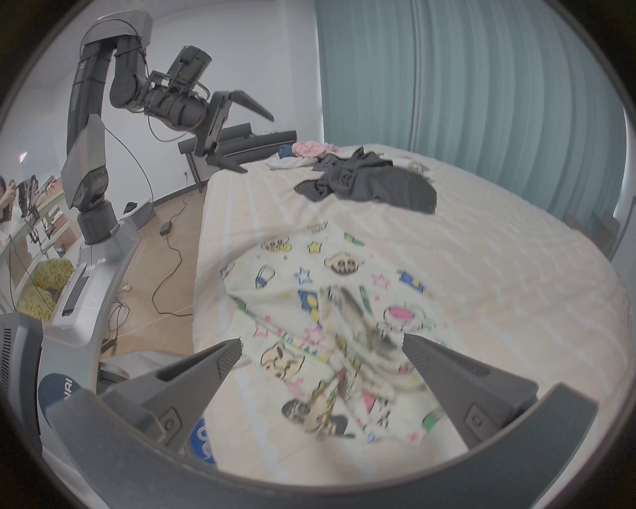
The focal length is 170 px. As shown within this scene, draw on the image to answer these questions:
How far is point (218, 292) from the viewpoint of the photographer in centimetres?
25.3

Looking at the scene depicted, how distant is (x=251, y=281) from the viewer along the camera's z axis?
224 mm

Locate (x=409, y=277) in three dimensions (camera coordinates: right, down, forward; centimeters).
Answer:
(12.0, 3.0, 20.5)

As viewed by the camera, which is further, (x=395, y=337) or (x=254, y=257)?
(x=254, y=257)

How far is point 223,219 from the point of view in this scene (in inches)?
17.68

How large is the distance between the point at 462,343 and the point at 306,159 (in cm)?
89.0

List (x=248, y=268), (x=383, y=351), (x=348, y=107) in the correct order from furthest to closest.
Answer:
(x=348, y=107) > (x=248, y=268) > (x=383, y=351)

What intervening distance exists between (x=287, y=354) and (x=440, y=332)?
167mm

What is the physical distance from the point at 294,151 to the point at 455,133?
1.268m

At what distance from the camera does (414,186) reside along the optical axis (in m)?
0.447

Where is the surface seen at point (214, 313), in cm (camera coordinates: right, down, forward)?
(-15.2, 8.8, 22.4)

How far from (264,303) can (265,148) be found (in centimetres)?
254.5

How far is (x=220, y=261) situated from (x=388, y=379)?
33.0 centimetres

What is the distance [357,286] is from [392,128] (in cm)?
190.0

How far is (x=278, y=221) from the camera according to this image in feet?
1.348

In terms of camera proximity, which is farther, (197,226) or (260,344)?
(197,226)

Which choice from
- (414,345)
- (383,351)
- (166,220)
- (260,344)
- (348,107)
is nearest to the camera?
(414,345)

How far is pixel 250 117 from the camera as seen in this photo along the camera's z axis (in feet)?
6.278

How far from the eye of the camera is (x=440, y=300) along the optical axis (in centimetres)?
21.5

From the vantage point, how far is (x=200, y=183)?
2.116 m

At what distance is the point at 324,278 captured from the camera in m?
0.217

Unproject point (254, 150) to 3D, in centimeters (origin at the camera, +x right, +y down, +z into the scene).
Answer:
(-86.8, -143.1, 207.1)
